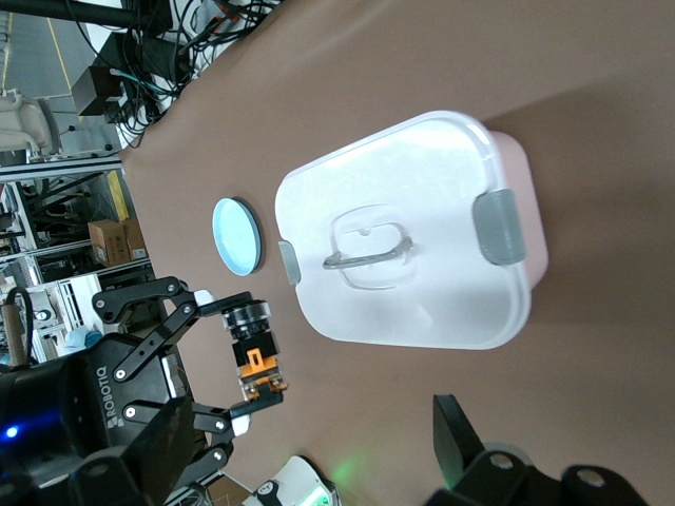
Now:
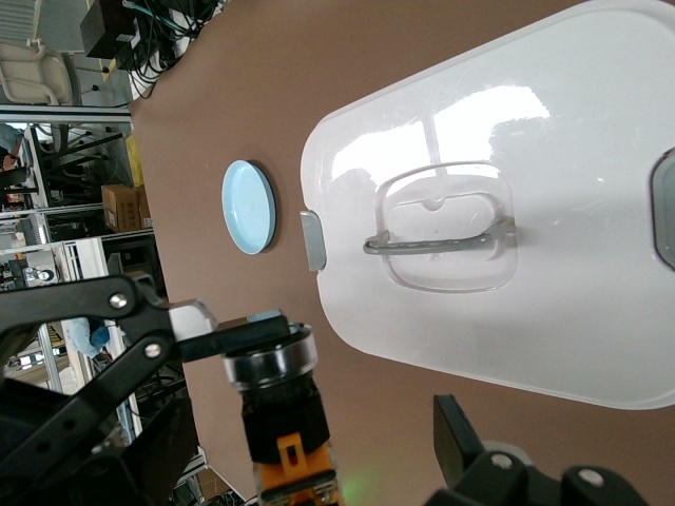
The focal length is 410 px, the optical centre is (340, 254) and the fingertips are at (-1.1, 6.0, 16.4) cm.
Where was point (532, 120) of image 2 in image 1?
[411, 179]
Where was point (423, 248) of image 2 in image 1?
[361, 261]
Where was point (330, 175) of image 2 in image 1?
[297, 215]
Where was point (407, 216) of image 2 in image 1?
[350, 241]
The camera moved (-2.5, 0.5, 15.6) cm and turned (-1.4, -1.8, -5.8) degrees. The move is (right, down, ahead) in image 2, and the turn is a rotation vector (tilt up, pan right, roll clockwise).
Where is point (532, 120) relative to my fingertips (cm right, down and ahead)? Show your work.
Same point in image 1: (411, 179)
Lens distortion: small
With the camera's turn undone = (411, 179) rotated by (1.4, 1.8, 5.8) degrees = (433, 176)
Parallax in x = 433 − 532 = -99 px
Pixels from centre = 433 − 340 = 93 px
Depth = (focal length × move right − pixels from centre × move ahead) / parallax = (410 × (-2.5) − 93 × 15.6) / (-99) = (-1025 − 1450.8) / (-99) = -2475.8 / (-99) = 25.0 cm
Right of the camera ≈ 11.8 cm
Down from the camera ≈ -8.2 cm
From the fingertips = (right, down, depth) − fingertips = (11.8, -8.2, 25.0) − (-1.1, 6.0, 16.4) = (12.9, -14.2, 8.6) cm
Would closing now pinch that exact spot? no
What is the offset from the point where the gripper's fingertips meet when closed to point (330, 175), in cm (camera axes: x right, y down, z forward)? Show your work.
Same point in image 1: (297, 215)
Lens distortion: small
With the camera's turn undone = (297, 215) rotated by (1.4, 1.8, 5.8) degrees = (315, 201)
Parallax in y = 201 − 175 = 26 px
Pixels from centre = 201 − 254 = -53 px
Depth = (focal length × move down − pixels from centre × move ahead) / parallax = (410 × 0.5 − (-53) × 15.6) / 26 = (205 − (-826.8)) / 26 = 1031.8 / 26 = 39.7 cm
Right of the camera = (x − centre x) × depth / focal length = (330 − 340) × 39.7 / 410 = -1.0 cm
Down from the camera = (y − centre y) × depth / focal length = (175 − 254) × 39.7 / 410 = -7.6 cm
From the fingertips = (right, down, depth) − fingertips = (-1.0, -7.6, 39.7) − (-1.1, 6.0, 16.4) = (0.1, -13.6, 23.3) cm
Would closing now pinch that exact spot? no
